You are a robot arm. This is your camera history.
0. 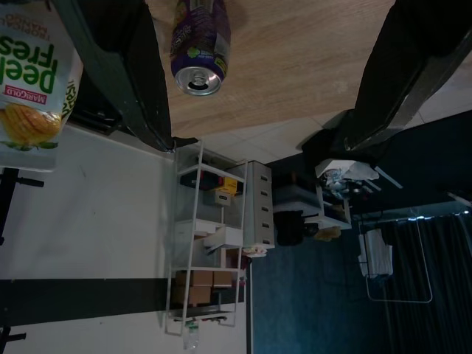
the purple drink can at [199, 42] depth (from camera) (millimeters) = 295
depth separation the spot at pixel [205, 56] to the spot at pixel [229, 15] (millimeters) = 67
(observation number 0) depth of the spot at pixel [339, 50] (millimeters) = 433
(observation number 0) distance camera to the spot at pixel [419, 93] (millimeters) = 71
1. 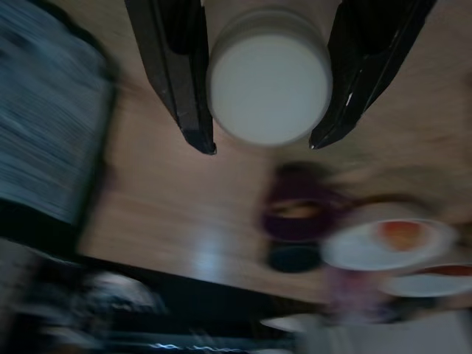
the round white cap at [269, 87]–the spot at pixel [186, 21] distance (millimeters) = 25
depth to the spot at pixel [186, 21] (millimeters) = 64
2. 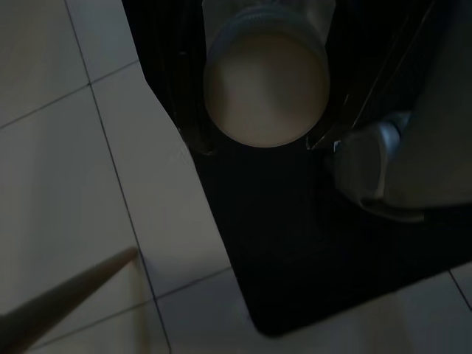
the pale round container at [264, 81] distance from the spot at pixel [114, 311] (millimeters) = 542
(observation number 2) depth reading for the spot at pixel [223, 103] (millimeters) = 80
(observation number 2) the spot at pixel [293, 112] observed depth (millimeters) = 80
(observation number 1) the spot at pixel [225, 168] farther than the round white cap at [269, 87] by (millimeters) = 293
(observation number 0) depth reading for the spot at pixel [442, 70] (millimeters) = 66
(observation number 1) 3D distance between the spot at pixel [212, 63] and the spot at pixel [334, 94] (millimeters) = 35
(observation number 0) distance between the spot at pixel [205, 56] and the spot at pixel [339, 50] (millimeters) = 241
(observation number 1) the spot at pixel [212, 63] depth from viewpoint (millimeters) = 73
